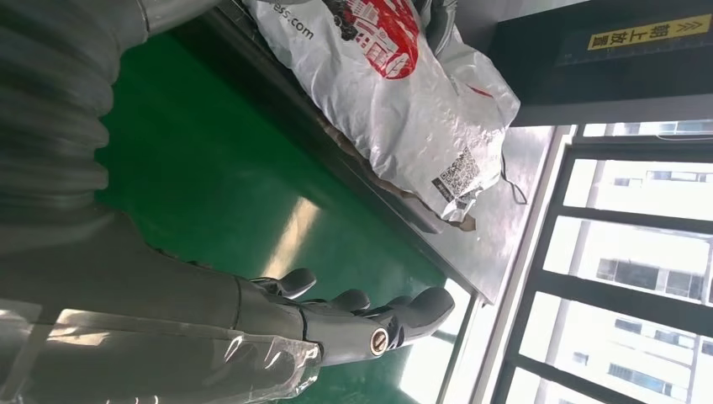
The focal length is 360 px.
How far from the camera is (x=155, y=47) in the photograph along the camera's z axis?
11.11 inches

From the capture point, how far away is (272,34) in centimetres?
24.2

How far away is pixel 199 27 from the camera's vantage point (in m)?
0.246

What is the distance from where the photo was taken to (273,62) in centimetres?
26.2

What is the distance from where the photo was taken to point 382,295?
534 millimetres
